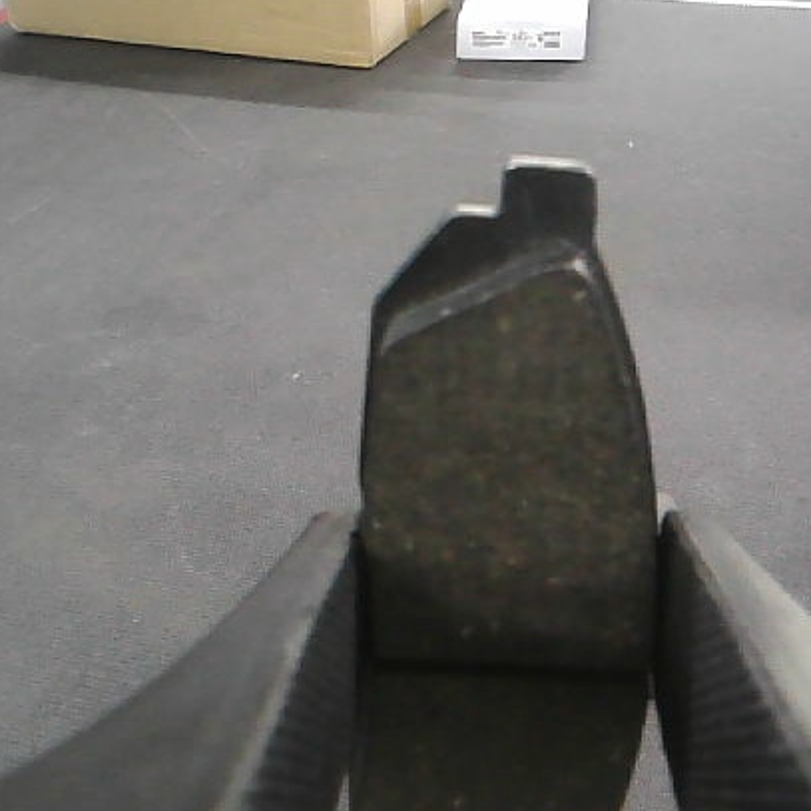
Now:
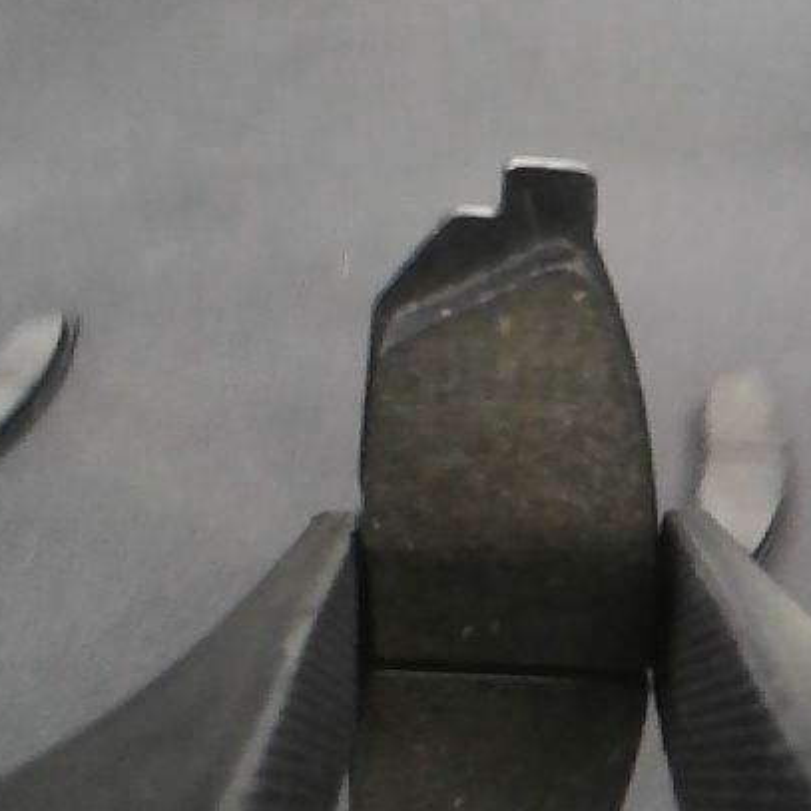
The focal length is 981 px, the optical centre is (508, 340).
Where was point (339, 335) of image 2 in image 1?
[281, 439]
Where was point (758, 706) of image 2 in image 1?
on the gripper
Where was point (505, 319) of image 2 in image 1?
moved
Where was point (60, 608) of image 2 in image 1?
out of view
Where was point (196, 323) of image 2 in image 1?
[144, 421]
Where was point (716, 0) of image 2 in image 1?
[655, 155]
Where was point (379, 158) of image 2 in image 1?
[334, 276]
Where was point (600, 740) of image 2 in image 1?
moved
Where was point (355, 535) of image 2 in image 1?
on the gripper
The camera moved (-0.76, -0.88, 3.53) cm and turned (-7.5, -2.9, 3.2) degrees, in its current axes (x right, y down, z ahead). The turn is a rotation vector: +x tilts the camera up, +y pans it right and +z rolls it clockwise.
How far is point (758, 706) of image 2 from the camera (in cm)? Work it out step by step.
In image 1: it moves with the camera, so can't triangulate
Depth by eye ≈ 8.0 cm
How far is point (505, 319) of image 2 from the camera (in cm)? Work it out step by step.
In image 1: it moved, so can't triangulate
Depth by eye ≈ 11.9 cm
